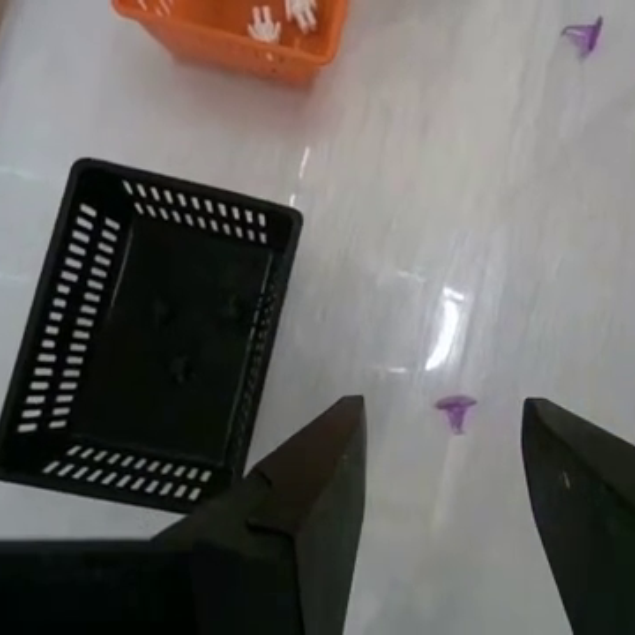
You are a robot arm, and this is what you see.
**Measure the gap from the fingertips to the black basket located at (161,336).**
25.2 cm

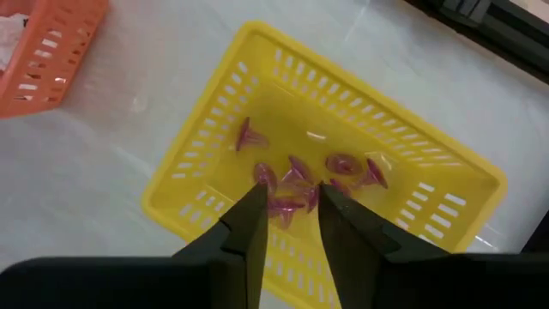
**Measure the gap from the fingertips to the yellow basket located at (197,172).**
9.0 cm

